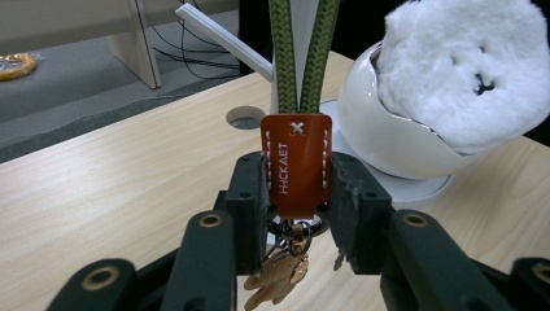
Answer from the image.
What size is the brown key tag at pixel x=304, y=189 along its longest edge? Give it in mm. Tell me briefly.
33 mm or so.
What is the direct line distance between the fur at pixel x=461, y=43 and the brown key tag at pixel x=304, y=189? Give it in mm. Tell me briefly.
Best guess: 202 mm.
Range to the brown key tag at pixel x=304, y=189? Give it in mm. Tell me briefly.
Estimated at 91 mm.
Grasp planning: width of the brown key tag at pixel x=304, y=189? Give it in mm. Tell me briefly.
About 21 mm.
